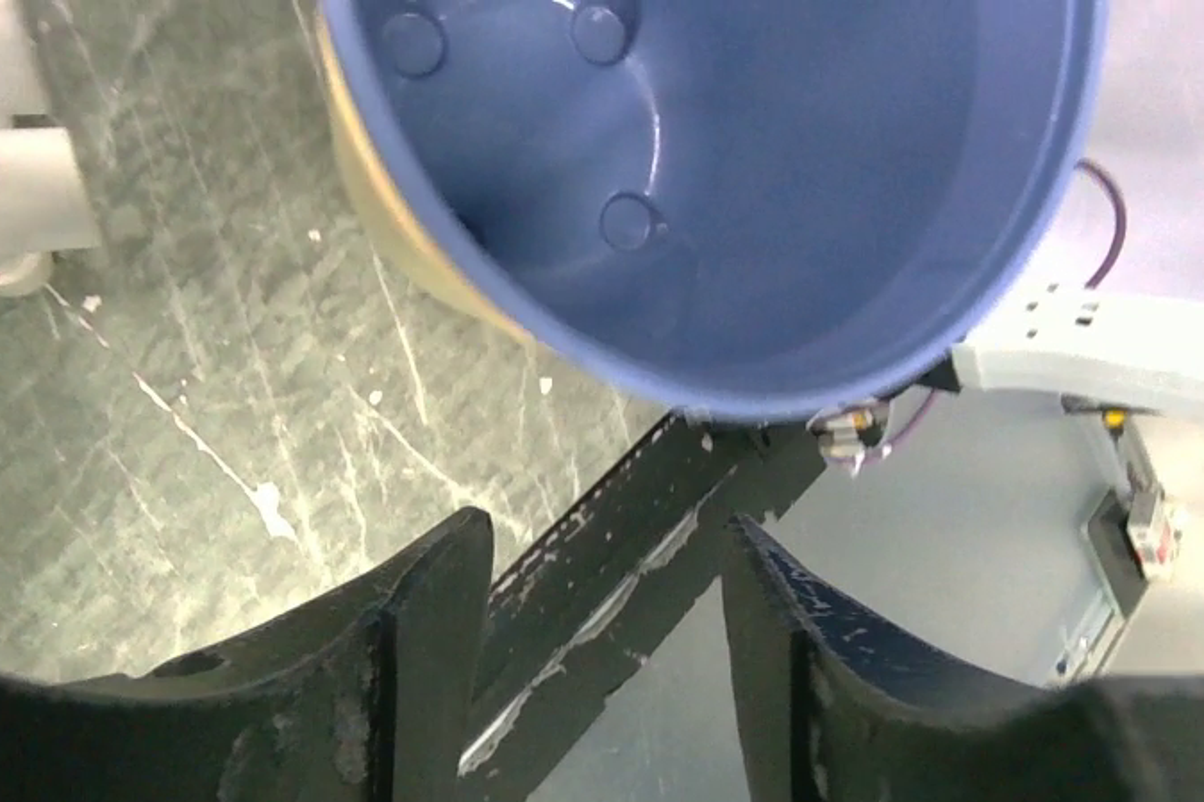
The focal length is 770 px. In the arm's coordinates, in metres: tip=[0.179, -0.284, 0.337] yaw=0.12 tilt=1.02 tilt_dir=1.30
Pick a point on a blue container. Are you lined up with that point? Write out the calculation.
Blue container: at (735, 186)
Going straight down, the gripper lands at: (316, 473)
Gap right in the image ≈ 0.145 m
Gap up in the image ≈ 0.134 m
Image right, in the arm's axes = (cos(yaw), sin(yaw)) = (cos(0.12), sin(0.12)) = (0.993, 0.120)
Image up, in the arm's axes = (-sin(yaw), cos(yaw)) = (-0.120, 0.993)
Move = gap right × image right + gap up × image up = 0.145 × (0.993, 0.120) + 0.134 × (-0.120, 0.993) = (0.128, 0.150) m
New position = tip + move = (0.179, -0.284) + (0.128, 0.150) = (0.307, -0.134) m
Length of the move = √(0.128² + 0.150²) = 0.197 m
Lined up (within 0.02 m)? 0.197 ≥ 0.02, so no
